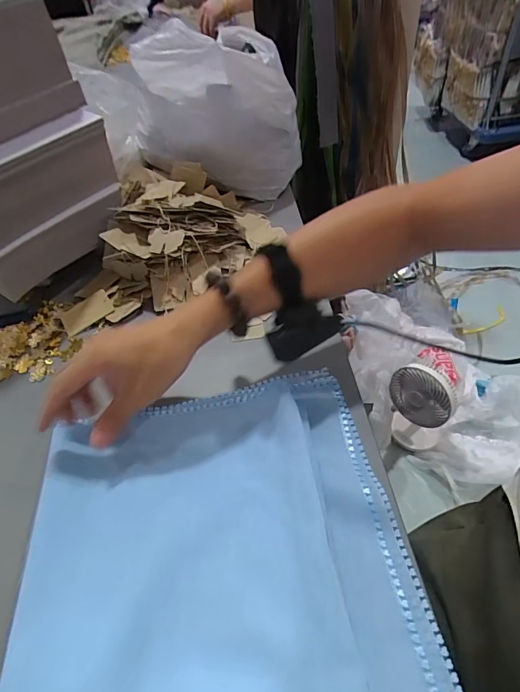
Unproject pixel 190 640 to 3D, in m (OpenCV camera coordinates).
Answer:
(-0.047, 0.200, 0.278)

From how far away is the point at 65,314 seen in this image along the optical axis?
522mm

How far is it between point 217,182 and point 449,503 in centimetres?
89.0

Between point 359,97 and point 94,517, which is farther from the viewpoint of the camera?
point 359,97

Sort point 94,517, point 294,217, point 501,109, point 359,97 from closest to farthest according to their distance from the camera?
point 94,517 → point 294,217 → point 359,97 → point 501,109

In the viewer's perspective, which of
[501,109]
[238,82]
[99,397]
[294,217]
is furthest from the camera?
[501,109]

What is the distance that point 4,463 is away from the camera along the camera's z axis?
1.577 ft

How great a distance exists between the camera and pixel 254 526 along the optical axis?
320mm

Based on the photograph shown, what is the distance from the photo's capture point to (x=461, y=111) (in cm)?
190.2

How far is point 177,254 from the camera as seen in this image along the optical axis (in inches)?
19.52

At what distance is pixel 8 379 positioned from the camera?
1.554 feet

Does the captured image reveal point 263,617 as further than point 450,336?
No

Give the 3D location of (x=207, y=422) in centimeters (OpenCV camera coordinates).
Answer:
(-5.1, 7.5, 39.9)

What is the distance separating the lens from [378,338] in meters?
1.12

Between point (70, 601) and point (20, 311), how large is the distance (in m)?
0.37

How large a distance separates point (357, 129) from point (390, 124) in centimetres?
10.1

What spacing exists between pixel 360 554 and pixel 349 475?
6.1cm

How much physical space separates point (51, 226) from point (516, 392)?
1.16m

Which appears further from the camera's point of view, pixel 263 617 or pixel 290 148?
pixel 290 148

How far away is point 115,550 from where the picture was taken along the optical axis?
315 mm

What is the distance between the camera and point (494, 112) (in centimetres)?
193.3

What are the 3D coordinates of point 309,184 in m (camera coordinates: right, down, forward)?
(0.124, -0.402, 1.015)

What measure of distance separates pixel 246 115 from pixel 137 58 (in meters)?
0.16
